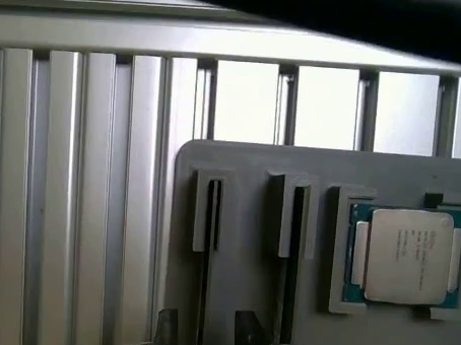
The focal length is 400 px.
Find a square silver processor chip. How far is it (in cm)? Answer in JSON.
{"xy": [411, 242], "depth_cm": 17.8}
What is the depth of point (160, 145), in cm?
19.6
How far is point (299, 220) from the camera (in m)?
0.17
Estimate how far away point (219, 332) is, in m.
0.19
